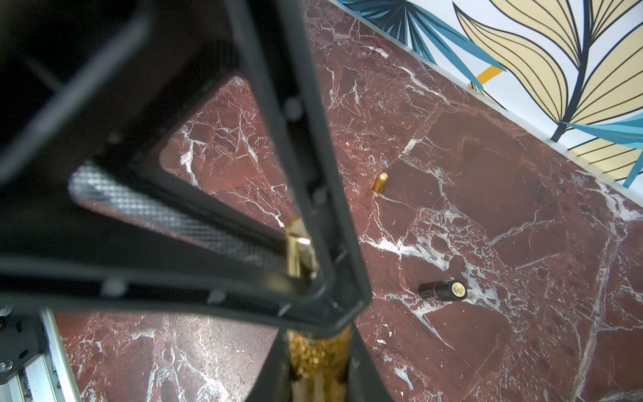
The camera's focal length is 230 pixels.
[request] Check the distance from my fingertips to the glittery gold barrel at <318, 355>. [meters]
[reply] I estimate 0.030 meters.
